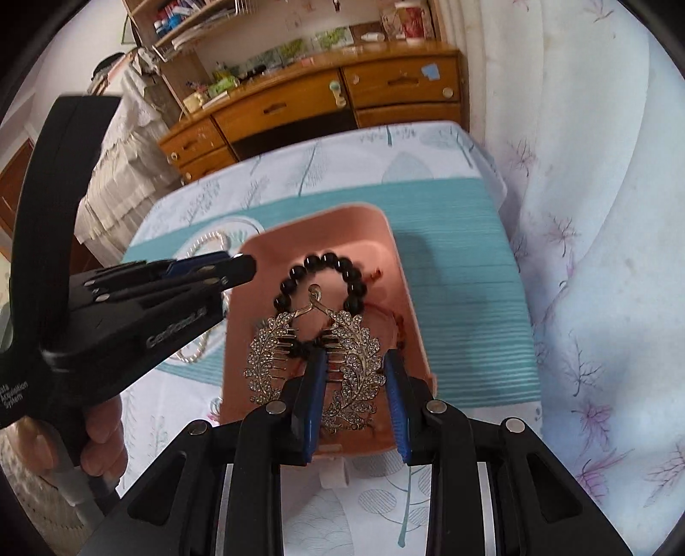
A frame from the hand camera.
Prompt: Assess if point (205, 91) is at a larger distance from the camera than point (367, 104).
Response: yes

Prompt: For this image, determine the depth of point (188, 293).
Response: 83 mm

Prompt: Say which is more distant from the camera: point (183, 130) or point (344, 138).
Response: point (183, 130)

